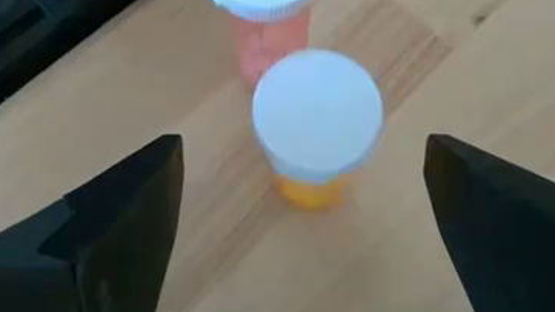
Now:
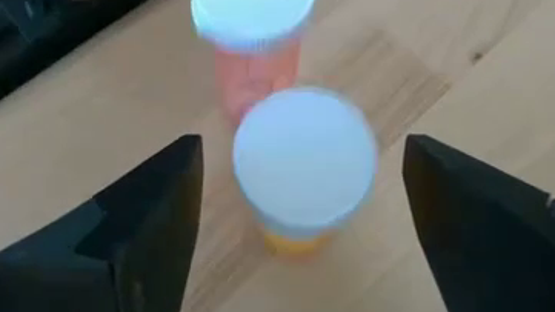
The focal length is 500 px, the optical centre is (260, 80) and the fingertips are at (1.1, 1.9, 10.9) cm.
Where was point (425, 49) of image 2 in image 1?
[429, 14]
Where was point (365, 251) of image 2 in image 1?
[376, 202]
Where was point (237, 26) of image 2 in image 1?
out of view
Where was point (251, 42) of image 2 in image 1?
[264, 12]
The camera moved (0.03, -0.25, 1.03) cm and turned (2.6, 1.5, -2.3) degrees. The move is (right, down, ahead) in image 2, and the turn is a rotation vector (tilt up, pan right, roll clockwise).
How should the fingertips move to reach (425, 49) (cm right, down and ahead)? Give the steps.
Same point in image 1: (429, 14)
Lens distortion: small
Corrected for the turn = (429, 14) rotated by (-2.6, -1.5, 2.3) degrees = (416, 44)
Parallax in x = 416 - 425 = -9 px, too small to triangulate
Depth: about 16.9 cm
Right of the camera = (x - centre x) * depth / focal length = (425 - 260) * 16.9 / 500 = 5.6 cm
Down from the camera = (y - centre y) * depth / focal length = (49 - 80) * 16.9 / 500 = -1.0 cm
From the fingertips = (right, down, depth) - fingertips = (5.6, -1.0, 16.9) - (1.1, 1.9, 10.9) = (4.5, -2.9, 6.0) cm
Would closing now pinch that exact spot? no
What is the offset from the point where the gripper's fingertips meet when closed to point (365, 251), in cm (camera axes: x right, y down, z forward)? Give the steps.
Same point in image 1: (376, 202)
Lens distortion: small
Corrected for the turn = (376, 202) rotated by (-2.6, -1.5, 2.3) degrees = (358, 230)
Parallax in y = 230 - 251 = -21 px
Pixels from centre = 230 - 80 = 150 px
Depth = (focal length * move down - pixels from centre * move ahead) / parallax = (500 * (-0.25) - 150 * 1.03) / (-21) = (-125 - 154.5) / (-21) = -279.5 / (-21) = 13.3 cm
Right of the camera = (x - centre x) * depth / focal length = (365 - 260) * 13.3 / 500 = 2.8 cm
Down from the camera = (y - centre y) * depth / focal length = (251 - 80) * 13.3 / 500 = 4.5 cm
From the fingertips = (right, down, depth) - fingertips = (2.8, 4.5, 13.3) - (1.1, 1.9, 10.9) = (1.7, 2.6, 2.4) cm
Would closing now pinch that exact spot? no
